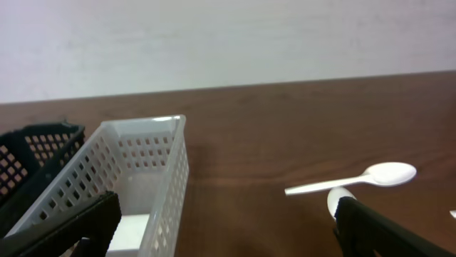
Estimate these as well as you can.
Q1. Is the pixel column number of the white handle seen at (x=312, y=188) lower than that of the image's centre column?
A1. no

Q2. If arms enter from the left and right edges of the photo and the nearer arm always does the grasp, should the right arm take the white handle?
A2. yes

